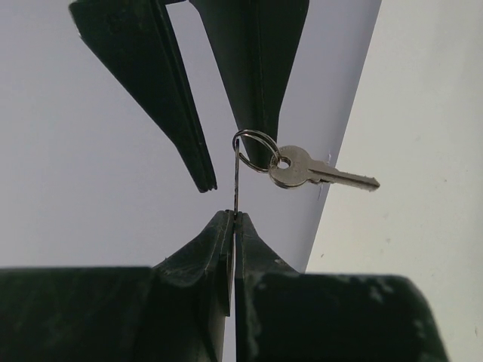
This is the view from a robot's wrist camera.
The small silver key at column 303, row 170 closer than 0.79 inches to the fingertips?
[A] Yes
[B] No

[B]

